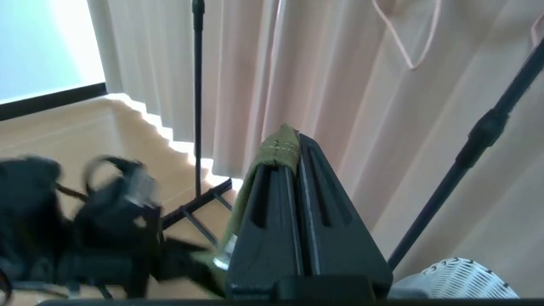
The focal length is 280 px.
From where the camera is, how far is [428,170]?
68.6 cm

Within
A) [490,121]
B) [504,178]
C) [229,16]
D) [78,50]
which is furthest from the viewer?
[78,50]

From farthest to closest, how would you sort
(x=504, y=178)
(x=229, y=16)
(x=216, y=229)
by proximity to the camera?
1. (x=216, y=229)
2. (x=229, y=16)
3. (x=504, y=178)

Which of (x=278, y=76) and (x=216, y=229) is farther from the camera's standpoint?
(x=216, y=229)

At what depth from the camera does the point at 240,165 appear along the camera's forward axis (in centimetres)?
113.7

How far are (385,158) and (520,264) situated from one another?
0.401 metres

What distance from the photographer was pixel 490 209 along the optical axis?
0.644m

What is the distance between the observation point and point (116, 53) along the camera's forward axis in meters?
1.265

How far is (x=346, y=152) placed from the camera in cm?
80.6

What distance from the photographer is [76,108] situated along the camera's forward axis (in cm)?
160.5

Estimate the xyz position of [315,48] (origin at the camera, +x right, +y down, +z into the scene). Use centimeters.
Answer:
(11.6, -27.1, 70.8)

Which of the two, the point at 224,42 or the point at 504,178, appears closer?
the point at 504,178

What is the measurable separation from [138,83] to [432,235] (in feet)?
4.312

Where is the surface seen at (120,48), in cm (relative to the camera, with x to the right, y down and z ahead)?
(-66.7, -47.4, 122.2)

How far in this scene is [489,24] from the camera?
1.592 ft

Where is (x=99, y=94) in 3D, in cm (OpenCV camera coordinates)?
(-108.0, -37.9, 174.1)

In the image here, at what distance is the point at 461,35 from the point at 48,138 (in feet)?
5.703

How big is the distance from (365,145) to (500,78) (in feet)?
1.048

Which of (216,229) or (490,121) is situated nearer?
(490,121)

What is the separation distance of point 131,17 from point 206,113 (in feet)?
1.561

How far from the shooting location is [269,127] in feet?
2.914

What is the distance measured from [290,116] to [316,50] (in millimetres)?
217

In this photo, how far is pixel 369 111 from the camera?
70.2cm
